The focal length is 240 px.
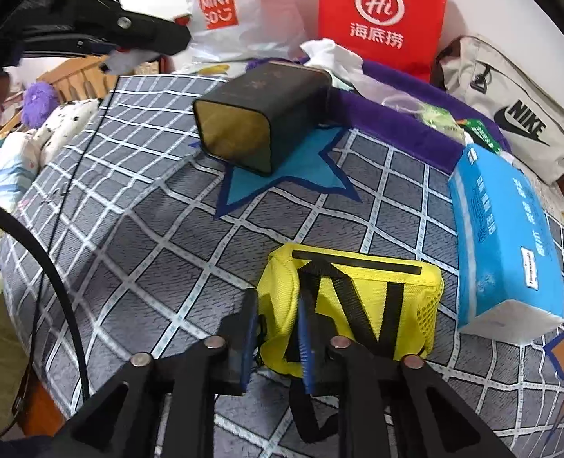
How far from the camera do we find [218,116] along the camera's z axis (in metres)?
0.17

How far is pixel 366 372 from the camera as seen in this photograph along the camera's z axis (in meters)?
0.06

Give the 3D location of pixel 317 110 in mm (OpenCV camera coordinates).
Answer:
(36, -117, 217)

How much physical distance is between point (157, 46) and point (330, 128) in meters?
0.20

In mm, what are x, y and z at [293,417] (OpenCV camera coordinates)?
(7, 101, 100)

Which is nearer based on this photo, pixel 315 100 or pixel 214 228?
pixel 214 228

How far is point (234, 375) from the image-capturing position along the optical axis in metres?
0.06

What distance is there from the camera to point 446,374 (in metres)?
0.10

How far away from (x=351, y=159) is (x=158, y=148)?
0.20 metres

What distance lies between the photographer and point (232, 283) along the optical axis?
14.2 cm

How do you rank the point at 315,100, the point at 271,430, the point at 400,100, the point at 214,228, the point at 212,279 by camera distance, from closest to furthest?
the point at 271,430 → the point at 212,279 → the point at 214,228 → the point at 315,100 → the point at 400,100

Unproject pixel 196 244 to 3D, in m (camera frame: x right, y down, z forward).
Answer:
(-0.058, 0.010, 0.158)

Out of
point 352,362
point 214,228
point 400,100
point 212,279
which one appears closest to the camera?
point 352,362

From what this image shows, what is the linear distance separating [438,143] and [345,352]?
0.23 m

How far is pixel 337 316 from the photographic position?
116 millimetres

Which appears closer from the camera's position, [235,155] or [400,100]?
[235,155]

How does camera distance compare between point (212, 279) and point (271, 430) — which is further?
point (212, 279)

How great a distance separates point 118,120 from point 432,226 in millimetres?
417

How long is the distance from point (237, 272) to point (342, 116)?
0.20 metres

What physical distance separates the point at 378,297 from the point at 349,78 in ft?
0.99

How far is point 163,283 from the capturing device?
0.14 m

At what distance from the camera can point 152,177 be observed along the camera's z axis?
0.20 metres

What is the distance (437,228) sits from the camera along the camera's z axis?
6.75 inches
